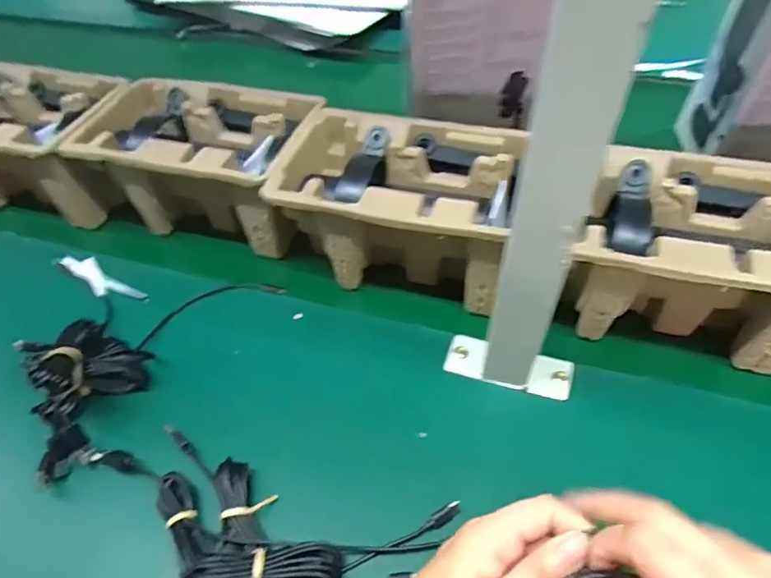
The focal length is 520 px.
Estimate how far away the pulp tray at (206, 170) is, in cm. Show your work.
Edge pixels: (59, 151), (325, 101)
Physical size ~ 28.2 cm
Size in pixels = sqrt((325 - 59)**2 + (151 - 101)**2) = 271 px
Distance from the camera = focal length * physical size / size in pixels = 520 * 28.2 / 271 = 54.1 cm
